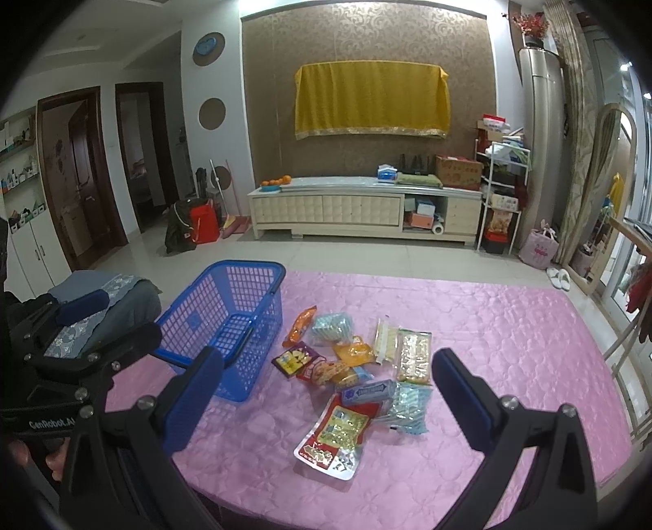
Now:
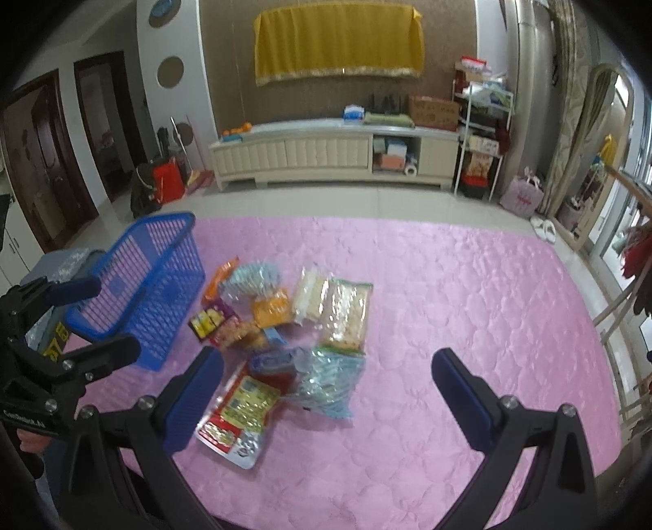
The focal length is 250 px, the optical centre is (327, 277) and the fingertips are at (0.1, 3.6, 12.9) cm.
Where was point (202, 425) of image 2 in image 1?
[301, 447]
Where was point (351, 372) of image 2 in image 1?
[426, 398]
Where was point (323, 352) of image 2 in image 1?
[404, 383]
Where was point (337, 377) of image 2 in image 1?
[418, 401]
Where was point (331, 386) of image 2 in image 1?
[415, 407]
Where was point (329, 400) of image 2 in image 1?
[412, 419]
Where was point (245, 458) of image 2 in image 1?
[344, 472]
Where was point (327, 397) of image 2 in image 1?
[411, 416]
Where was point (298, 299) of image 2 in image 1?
[377, 344]
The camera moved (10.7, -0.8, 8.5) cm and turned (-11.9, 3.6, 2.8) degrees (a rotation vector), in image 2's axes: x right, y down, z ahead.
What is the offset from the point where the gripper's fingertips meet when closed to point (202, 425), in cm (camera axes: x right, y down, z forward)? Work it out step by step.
Match in image 1: (301, 447)
Lens distortion: too large to triangulate
Depth by eye ≈ 23.7 cm
Right of the camera ≈ -15.2 cm
Down from the camera ≈ 18.0 cm
Offset = (right, down, depth) − fingertips = (-15.2, 18.0, 23.7) − (0.1, 3.6, 12.9) = (-15.3, 14.4, 10.8) cm
Is that point where the fingertips would close? no
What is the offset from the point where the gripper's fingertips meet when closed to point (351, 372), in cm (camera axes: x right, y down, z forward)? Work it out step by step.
Match in image 1: (426, 398)
Lens distortion: too large to triangulate
Depth by eye ≈ 28.4 cm
Right of the camera ≈ 2.9 cm
Down from the camera ≈ 11.5 cm
Offset = (right, down, depth) − fingertips = (2.9, 11.5, 28.4) − (0.1, 3.6, 12.9) = (2.8, 7.9, 15.5) cm
Is that point where the fingertips would close? no
